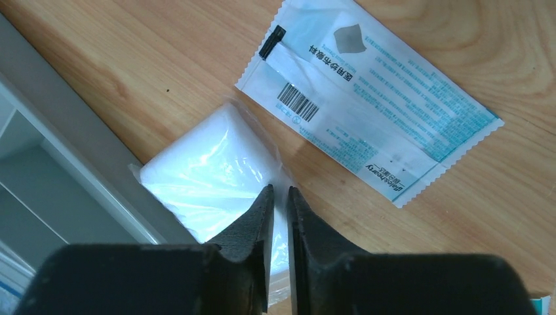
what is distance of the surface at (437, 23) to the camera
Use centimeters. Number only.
10.9
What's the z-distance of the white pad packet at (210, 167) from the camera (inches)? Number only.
5.9
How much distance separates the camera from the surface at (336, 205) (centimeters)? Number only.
16.0
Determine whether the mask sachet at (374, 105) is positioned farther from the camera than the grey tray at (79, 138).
No.
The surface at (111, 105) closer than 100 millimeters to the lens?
No.
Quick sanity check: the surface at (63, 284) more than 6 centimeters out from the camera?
No.
